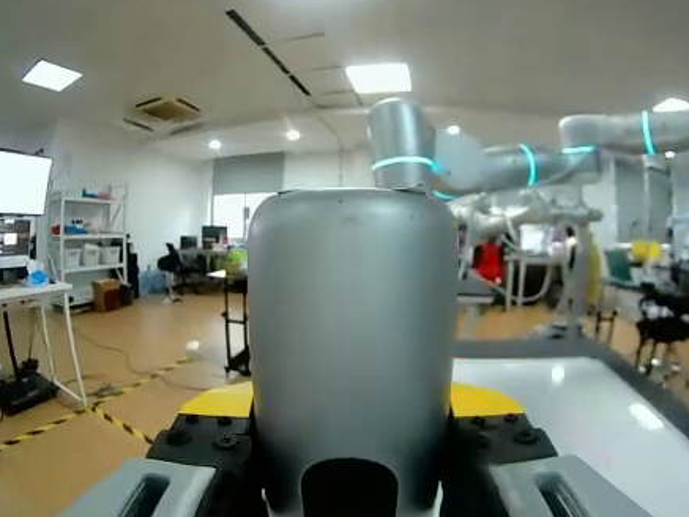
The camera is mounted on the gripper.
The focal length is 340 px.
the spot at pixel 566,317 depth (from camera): 198.0 centimetres
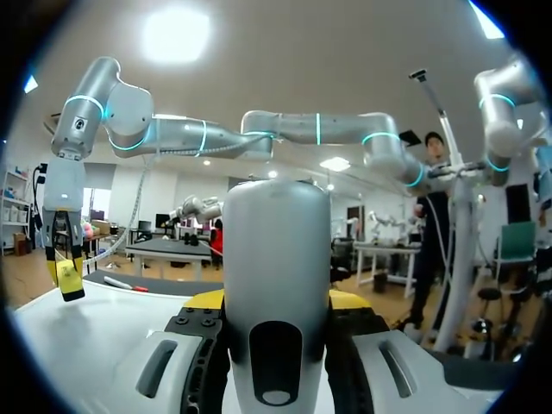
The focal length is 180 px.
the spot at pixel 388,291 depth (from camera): 243.4 centimetres
